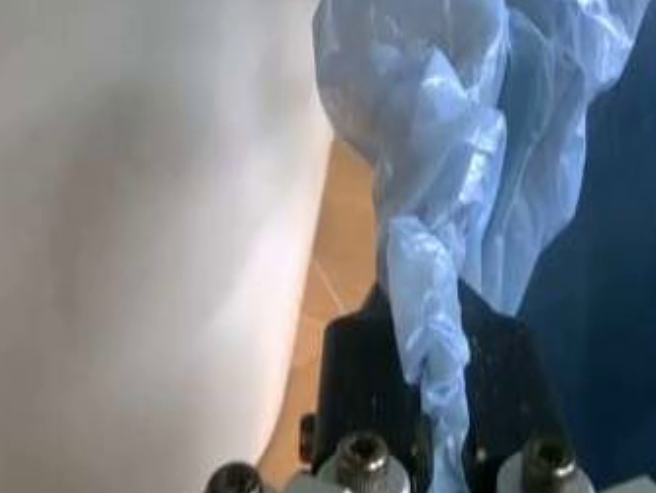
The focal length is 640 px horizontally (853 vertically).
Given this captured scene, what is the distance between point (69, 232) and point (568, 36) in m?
0.214

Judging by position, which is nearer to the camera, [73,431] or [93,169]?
[93,169]

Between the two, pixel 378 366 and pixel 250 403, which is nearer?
pixel 378 366

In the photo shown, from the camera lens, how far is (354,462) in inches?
3.77

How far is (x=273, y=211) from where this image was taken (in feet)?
1.131

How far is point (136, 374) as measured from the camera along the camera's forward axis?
33.7 centimetres

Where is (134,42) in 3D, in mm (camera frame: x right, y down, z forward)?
(-71, -56, 245)

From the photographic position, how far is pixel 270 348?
1.344 feet

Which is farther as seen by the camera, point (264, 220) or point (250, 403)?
point (250, 403)

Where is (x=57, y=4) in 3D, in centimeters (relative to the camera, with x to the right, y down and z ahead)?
(-9.2, -6.2, 22.8)

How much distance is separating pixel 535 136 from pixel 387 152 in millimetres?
38

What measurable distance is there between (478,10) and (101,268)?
20.9cm

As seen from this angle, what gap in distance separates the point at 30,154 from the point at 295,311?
213 mm

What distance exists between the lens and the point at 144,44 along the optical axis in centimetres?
24.7

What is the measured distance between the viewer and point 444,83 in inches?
5.26

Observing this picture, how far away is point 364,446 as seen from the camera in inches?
3.93

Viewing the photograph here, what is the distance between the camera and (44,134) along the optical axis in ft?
0.825
